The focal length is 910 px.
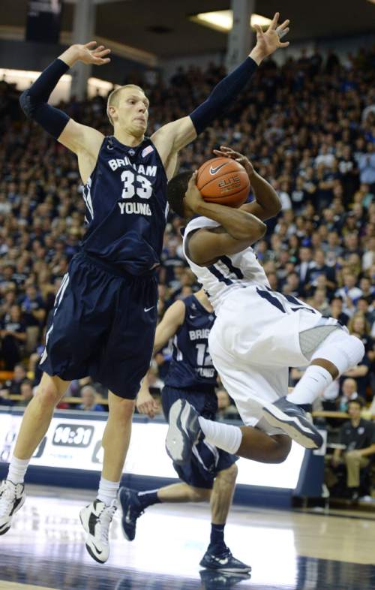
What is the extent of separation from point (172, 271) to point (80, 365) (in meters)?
11.9

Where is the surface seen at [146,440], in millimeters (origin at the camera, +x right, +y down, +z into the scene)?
(-544, 1933, 12062)

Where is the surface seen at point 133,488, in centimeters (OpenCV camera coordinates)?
(-71, 254, 1190)

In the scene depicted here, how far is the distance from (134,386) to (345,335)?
1.25 meters

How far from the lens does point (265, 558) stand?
6344 millimetres

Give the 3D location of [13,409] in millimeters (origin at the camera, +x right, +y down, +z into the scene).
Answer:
(-2533, 1661, 13156)

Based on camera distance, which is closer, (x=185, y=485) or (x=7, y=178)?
(x=185, y=485)

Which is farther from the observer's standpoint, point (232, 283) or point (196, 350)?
point (196, 350)

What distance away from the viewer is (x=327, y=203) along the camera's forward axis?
55.3 feet

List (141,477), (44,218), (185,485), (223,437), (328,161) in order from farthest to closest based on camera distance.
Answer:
1. (44,218)
2. (328,161)
3. (141,477)
4. (185,485)
5. (223,437)

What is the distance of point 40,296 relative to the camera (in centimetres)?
1833

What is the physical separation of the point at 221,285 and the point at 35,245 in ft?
49.8

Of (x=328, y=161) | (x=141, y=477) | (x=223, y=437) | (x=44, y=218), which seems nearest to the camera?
(x=223, y=437)

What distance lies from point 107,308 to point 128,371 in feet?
1.28

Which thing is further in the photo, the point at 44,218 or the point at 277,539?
the point at 44,218

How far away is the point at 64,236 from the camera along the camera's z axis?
20578mm

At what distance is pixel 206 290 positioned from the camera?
5477 mm

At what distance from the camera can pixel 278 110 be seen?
20625 millimetres

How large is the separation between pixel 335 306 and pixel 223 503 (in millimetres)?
7193

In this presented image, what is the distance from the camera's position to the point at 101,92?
30828 mm

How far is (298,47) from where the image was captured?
27.1m

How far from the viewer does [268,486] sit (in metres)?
11.3

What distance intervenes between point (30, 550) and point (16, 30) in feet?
89.4
